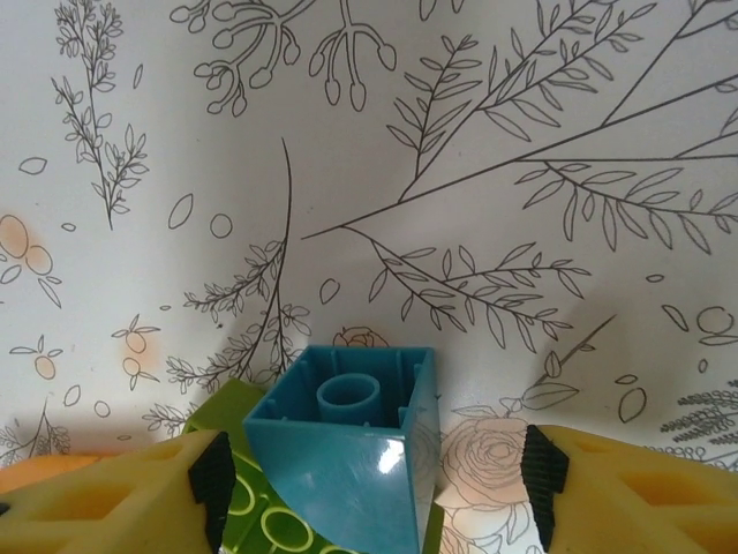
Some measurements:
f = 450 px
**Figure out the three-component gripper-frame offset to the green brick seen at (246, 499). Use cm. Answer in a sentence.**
The gripper-frame move from the fingertips to the green brick seen at (246, 499) is 3.2 cm to the left, 2.3 cm down and 0.6 cm forward.

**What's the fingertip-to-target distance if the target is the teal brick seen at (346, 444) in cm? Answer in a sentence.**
The teal brick seen at (346, 444) is located 1.6 cm from the end effector's fingertips.

